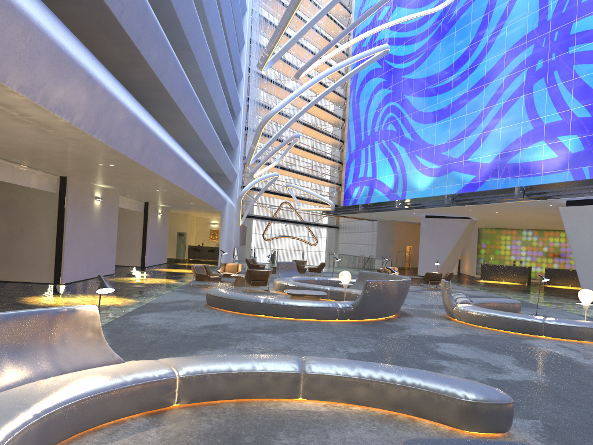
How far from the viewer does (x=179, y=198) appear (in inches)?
916

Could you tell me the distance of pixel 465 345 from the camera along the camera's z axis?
9.70 metres

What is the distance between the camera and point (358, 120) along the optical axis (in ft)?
134

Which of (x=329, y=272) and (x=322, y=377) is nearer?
(x=322, y=377)

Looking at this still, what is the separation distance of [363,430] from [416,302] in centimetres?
1253

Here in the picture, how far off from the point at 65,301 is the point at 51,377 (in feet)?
28.7

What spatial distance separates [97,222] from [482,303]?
1378 centimetres

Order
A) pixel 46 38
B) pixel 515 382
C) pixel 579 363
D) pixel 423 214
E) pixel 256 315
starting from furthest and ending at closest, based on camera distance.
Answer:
1. pixel 423 214
2. pixel 256 315
3. pixel 579 363
4. pixel 515 382
5. pixel 46 38

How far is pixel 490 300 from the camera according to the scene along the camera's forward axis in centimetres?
1511

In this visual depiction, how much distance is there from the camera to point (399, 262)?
159 ft

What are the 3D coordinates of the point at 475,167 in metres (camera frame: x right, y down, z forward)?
(9.52, -3.85, 27.35)

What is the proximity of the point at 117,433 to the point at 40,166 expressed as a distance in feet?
38.6

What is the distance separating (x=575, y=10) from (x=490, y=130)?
6.46m

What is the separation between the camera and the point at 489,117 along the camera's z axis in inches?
1045

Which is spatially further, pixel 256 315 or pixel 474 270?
pixel 474 270

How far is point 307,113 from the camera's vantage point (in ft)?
178

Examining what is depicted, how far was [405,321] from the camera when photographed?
12393 mm

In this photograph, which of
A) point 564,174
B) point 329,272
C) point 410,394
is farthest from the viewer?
point 329,272

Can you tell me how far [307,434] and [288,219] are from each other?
47250 millimetres

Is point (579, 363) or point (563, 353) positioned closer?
point (579, 363)

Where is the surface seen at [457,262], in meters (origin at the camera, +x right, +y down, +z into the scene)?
(12.38, 1.74, 39.41)

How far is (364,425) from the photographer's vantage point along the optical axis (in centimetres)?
506

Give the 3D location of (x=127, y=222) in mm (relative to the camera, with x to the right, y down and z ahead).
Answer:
(-8905, -910, 27075)
